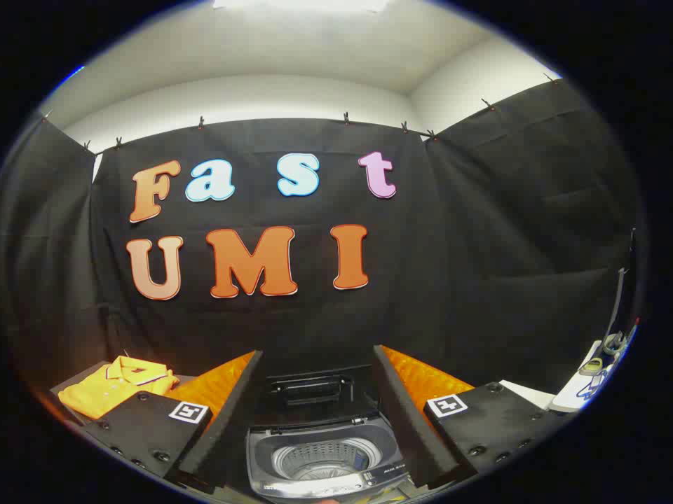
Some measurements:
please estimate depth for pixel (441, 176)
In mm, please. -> About 1190 mm.
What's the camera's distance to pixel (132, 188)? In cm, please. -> Somewhere near 72 cm.
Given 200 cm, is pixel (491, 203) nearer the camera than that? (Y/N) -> Y
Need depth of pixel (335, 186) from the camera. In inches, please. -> Maybe 40 in.
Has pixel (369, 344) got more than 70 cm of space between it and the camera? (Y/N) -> Y
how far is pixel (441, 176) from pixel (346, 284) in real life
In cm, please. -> About 93 cm, straight-line.
